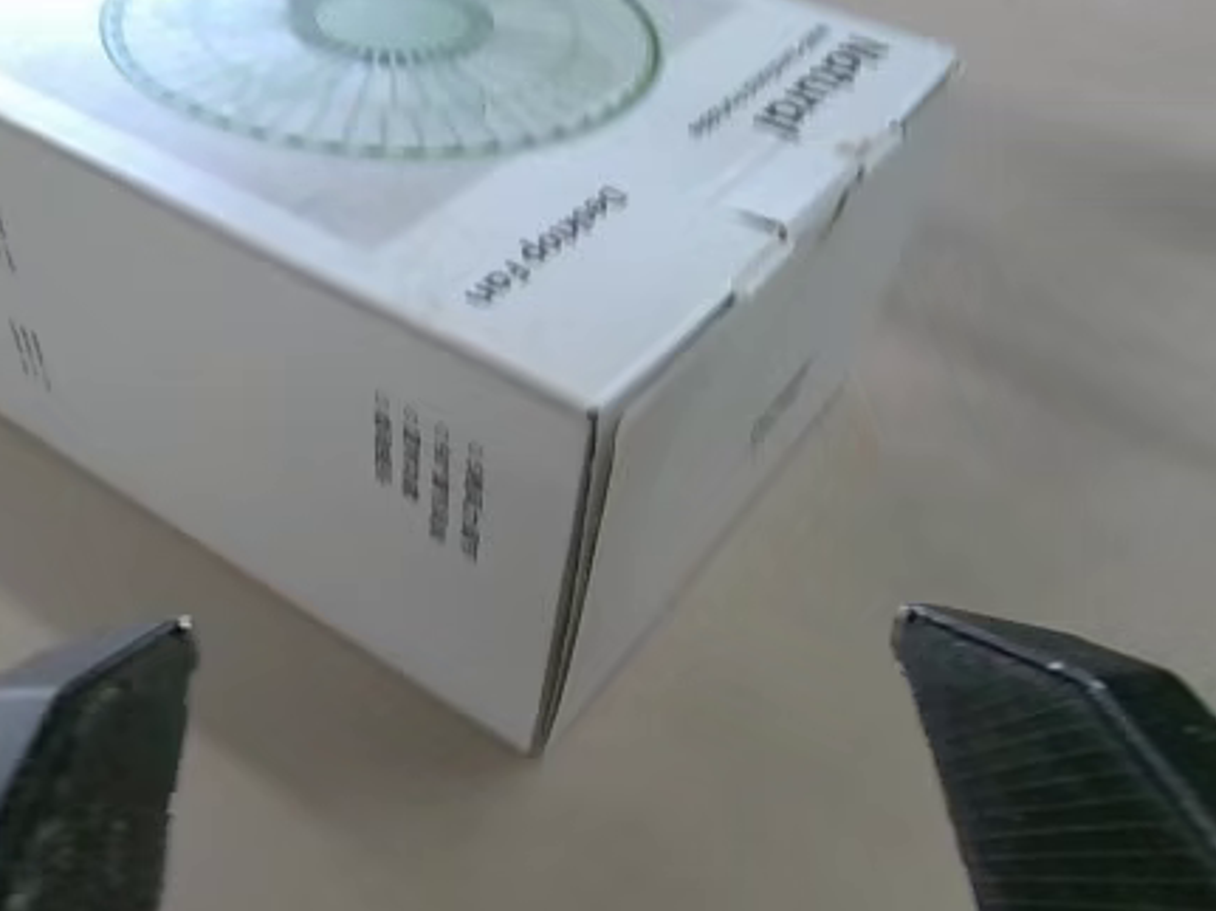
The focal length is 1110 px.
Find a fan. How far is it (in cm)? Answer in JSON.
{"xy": [339, 35], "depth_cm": 23.3}
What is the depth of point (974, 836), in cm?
8.9
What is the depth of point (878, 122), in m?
0.239
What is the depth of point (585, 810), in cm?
23.2
